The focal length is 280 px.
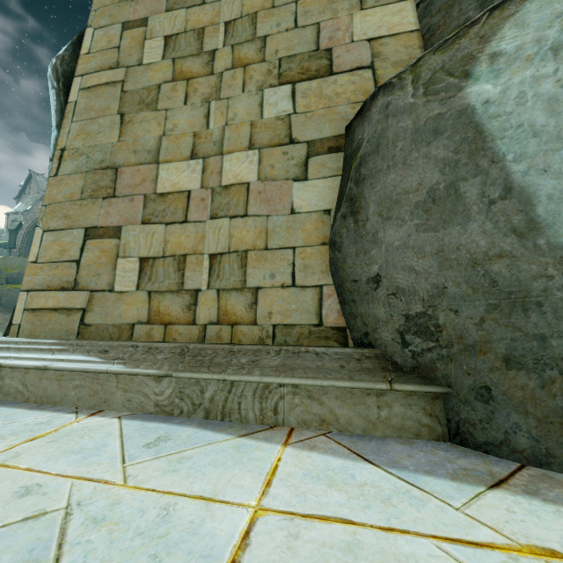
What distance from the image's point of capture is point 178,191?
9.03 ft

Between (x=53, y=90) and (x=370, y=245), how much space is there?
4437 mm

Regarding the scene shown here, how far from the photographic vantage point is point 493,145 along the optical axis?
59.1 inches

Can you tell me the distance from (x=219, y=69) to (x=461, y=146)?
2547 millimetres

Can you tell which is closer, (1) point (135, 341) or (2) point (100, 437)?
(2) point (100, 437)

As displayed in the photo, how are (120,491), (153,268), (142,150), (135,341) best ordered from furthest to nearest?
(142,150) → (153,268) → (135,341) → (120,491)

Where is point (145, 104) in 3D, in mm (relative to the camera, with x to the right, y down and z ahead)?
(-1477, -1926, 3059)

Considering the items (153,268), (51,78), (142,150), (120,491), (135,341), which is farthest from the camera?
(51,78)

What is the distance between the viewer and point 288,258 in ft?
7.77

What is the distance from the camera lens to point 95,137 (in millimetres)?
3141

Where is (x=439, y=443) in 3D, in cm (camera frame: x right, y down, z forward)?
(92, 95, 164)

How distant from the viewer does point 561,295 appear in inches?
51.8

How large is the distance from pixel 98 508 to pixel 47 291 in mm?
2583

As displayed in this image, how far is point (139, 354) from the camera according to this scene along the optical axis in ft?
7.63

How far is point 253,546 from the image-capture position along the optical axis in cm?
93

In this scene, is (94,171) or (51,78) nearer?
(94,171)

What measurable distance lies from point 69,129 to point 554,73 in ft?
14.1

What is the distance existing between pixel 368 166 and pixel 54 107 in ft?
13.2

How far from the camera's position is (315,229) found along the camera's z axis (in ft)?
7.75

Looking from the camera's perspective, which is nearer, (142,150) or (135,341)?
(135,341)

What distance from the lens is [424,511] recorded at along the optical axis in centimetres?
109

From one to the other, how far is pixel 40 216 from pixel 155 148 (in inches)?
59.8

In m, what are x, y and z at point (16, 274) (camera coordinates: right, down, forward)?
(-27.90, -0.79, 29.61)
